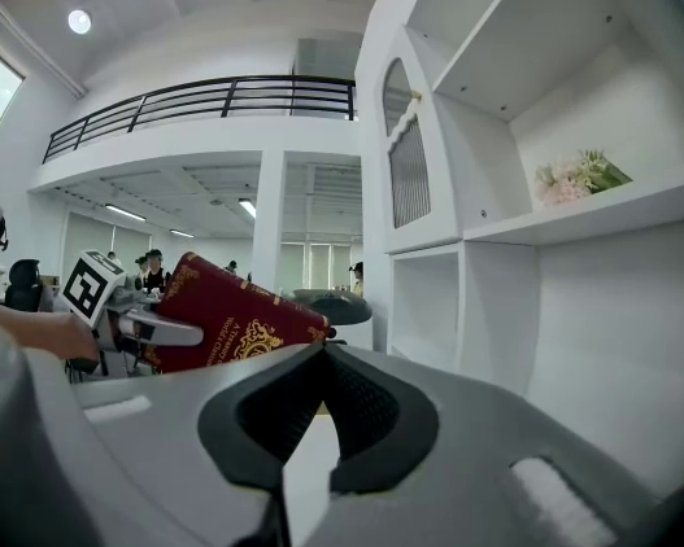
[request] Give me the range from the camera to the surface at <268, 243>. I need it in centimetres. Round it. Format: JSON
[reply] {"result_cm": 158}
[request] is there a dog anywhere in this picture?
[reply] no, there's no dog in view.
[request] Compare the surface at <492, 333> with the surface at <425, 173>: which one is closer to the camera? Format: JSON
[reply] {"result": "surface at <492, 333>"}
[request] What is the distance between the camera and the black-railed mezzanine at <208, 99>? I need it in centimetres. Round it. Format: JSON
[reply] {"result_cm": 153}
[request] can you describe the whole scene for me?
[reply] a dark gripper points into a tall white room, with a dark red book with gold lettering held up on the left by another gripper that has a black-and-white marker. on the right are white shelves with some pink and green flowers, and a balcony with a black railing runs across the back. a few people can be seen in the background under the balcony.
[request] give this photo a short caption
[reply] gripper view of a bright white room
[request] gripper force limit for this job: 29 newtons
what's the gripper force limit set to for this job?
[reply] it's set to 29 newtons.
